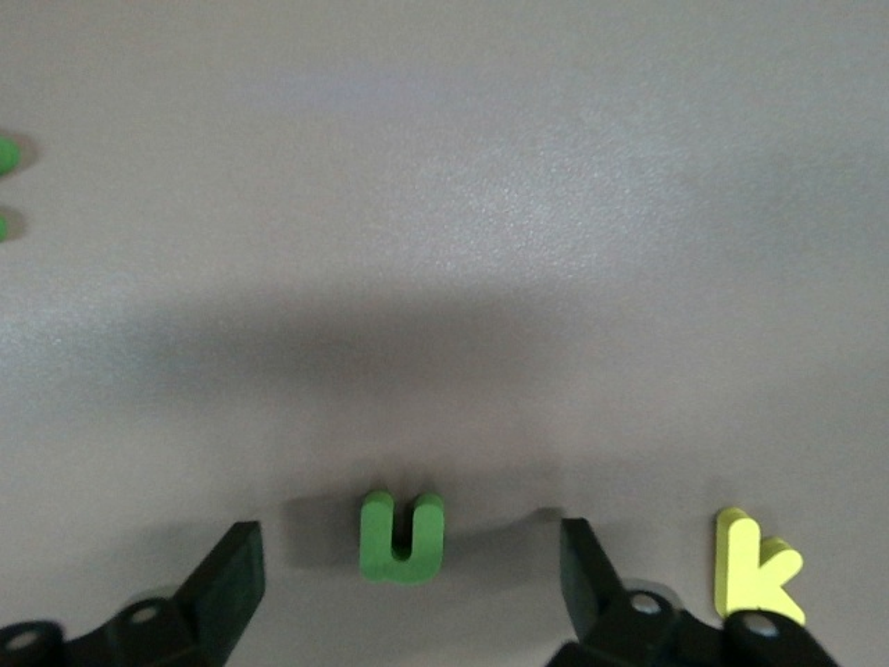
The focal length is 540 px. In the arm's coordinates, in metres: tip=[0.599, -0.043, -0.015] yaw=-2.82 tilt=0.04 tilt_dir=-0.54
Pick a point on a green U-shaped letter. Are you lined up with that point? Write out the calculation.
Green U-shaped letter: pixel (403, 569)
Going straight down, the gripper lands at: (412, 531)
Offset right in the picture ≈ -0.001 m
Offset up in the picture ≈ -0.004 m
Picture right, in the arm's axes = (cos(yaw), sin(yaw)) = (cos(-2.82), sin(-2.82)) = (-0.949, -0.316)
Picture up, in the arm's axes = (-sin(yaw), cos(yaw)) = (0.316, -0.949)
Move = offset right × picture right + offset up × picture up = -0.001 × (-0.949, -0.316) + (-0.004) × (0.316, -0.949) = (0.000, 0.004) m
New position = tip + move = (0.599, -0.043) + (0.000, 0.004) = (0.599, -0.039) m
Distance to move = √(0.000² + 0.004²) = 0.004 m
Lined up (within 0.02 m)? 0.004 < 0.02, so yes
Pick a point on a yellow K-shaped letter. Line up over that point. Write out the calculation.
Yellow K-shaped letter: pixel (754, 567)
Going straight down, the gripper lands at: (412, 531)
Offset right in the picture ≈ 0.096 m
Offset up in the picture ≈ -0.005 m
Picture right, in the arm's axes = (cos(yaw), sin(yaw)) = (cos(-2.82), sin(-2.82)) = (-0.949, -0.316)
Picture up, in the arm's axes = (-sin(yaw), cos(yaw)) = (0.316, -0.949)
Move = offset right × picture right + offset up × picture up = 0.096 × (-0.949, -0.316) + (-0.005) × (0.316, -0.949) = (-0.093, -0.026) m
New position = tip + move = (0.599, -0.043) + (-0.093, -0.026) = (0.506, -0.069) m
Distance to move = √((-0.093)² + (-0.026)²) = 0.097 m
Lined up already (within 0.02 m)? 0.097 ≥ 0.02, so no
